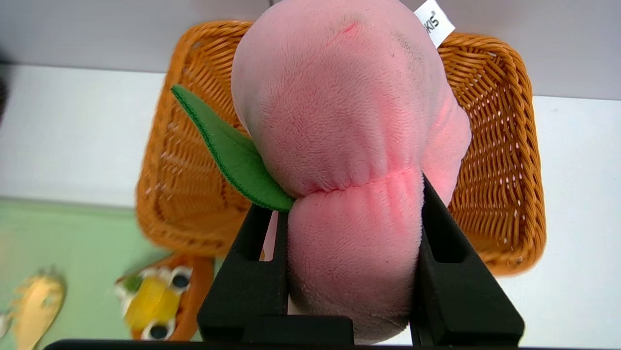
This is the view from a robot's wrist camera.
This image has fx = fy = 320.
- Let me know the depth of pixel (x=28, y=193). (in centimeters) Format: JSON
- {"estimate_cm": 32.8}
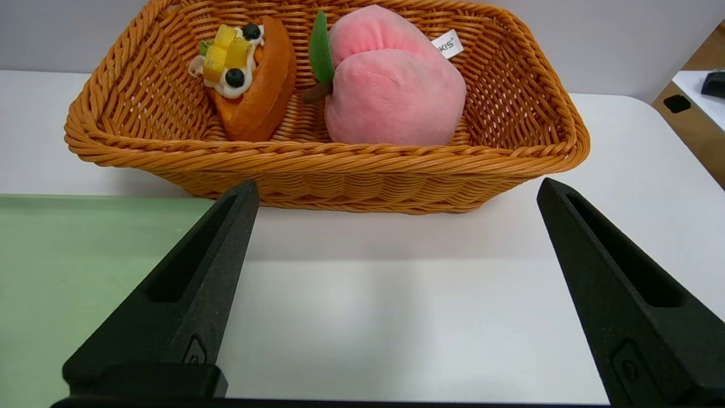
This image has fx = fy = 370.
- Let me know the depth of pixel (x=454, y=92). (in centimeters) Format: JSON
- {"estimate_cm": 25.4}
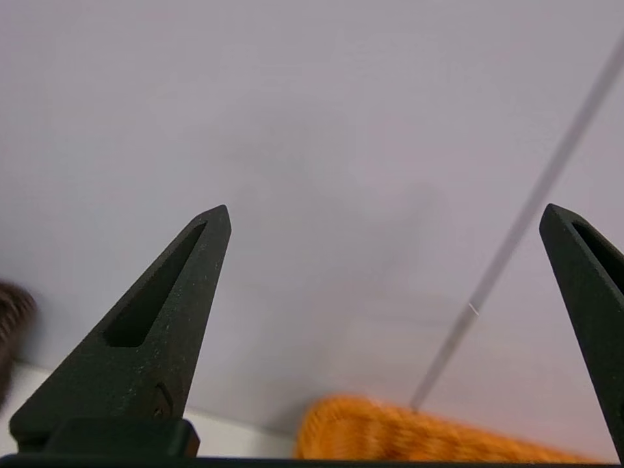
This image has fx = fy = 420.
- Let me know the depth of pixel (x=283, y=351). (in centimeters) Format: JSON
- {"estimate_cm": 32.6}
